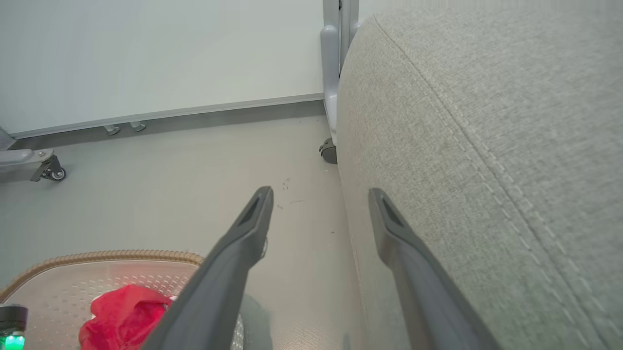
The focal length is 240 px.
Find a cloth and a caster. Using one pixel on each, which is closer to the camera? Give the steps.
Cloth: at (128, 310), depth: about 27.6 cm
Caster: at (327, 149), depth: about 54.6 cm
Comparison: 27.6 < 54.6
Answer: cloth
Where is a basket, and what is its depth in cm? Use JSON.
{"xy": [57, 288], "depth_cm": 29.9}
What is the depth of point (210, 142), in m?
0.66
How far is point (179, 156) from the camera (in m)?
0.63
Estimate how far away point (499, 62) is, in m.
0.14
